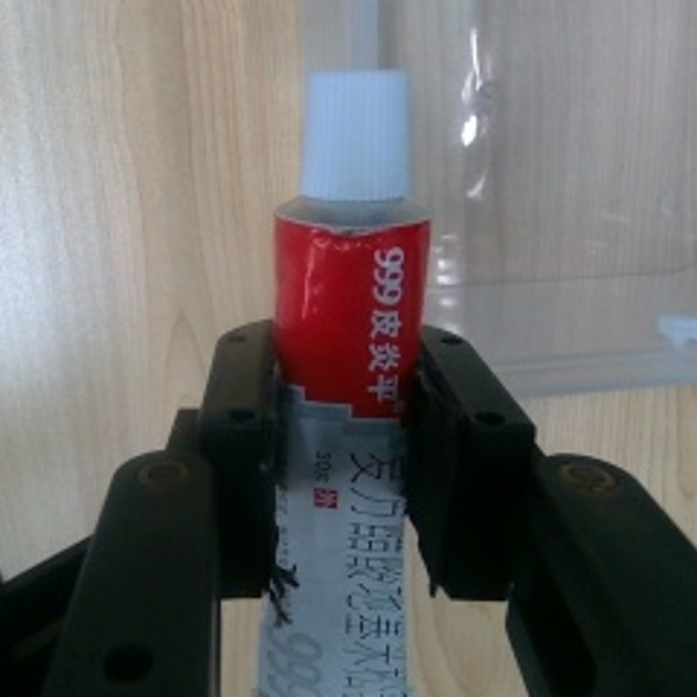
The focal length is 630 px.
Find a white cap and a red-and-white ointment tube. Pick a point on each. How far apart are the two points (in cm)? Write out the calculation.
White cap: pixel (355, 137), depth ≈ 8.3 cm
Red-and-white ointment tube: pixel (349, 227), depth ≈ 8.2 cm
Offset in the image plane ≈ 1.2 cm
Depth offset = 8.3 - 8.2 = 0.1 cm
Total distance = √(offset in the image plane² + depth offset²) = √(1.2² + 0.1²) = 1.2 cm
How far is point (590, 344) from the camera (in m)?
0.26
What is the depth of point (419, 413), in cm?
8.8
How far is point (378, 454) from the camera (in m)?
0.09
